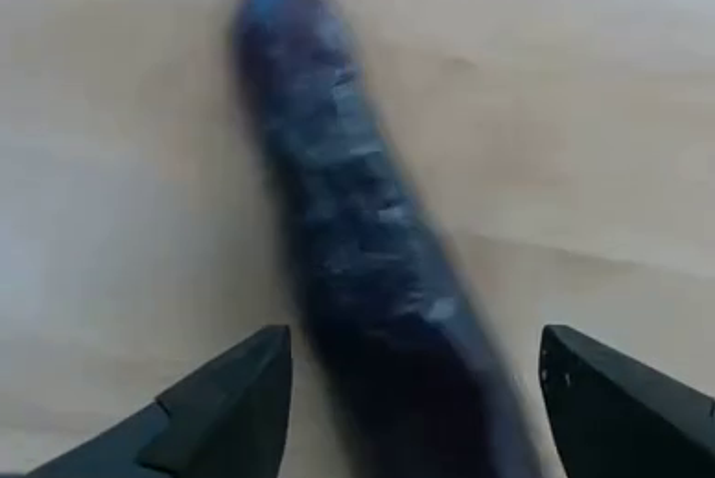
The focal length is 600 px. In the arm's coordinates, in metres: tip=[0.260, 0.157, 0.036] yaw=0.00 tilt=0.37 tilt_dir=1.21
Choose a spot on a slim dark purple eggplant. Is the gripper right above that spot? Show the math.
Slim dark purple eggplant: at (367, 266)
Going straight down, the gripper lands at: (408, 344)
Error right in the picture ≈ -0.008 m
Error up in the picture ≈ 0.016 m
Picture right, in the arm's axes = (cos(yaw), sin(yaw)) = (cos(0.00), sin(0.00)) = (1.000, 0.000)
Picture up, in the arm's axes = (-sin(yaw), cos(yaw)) = (0.000, 1.000)
Move = error right * picture right + error up * picture up = -0.008 * (1.000, 0.000) + 0.016 * (0.000, 1.000) = (-0.008, 0.016) m
Target = tip + move = (0.260, 0.157) + (-0.008, 0.016) = (0.252, 0.173) m
Length of the move = sqrt((-0.008)^2 + 0.016^2) = 0.018 m
Lined up (within 0.02 m)? 0.018 < 0.02, so yes
